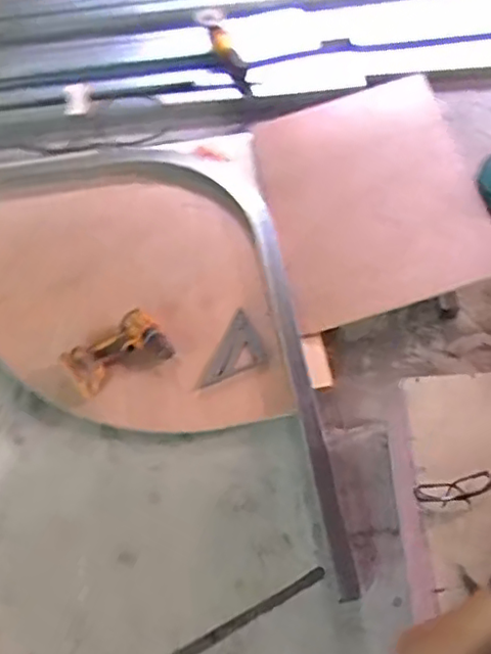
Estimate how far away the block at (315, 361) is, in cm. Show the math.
Endpoints: (311, 336), (322, 388)
True size ~ 13.1 cm
Size in pixels = sqrt((322 - 311)**2 + (388 - 336)**2) = 53 px
Focal length ~ 650 px
Depth = focal length * true size / size in pixels = 650 * 13.1 / 53 = 160.7 cm
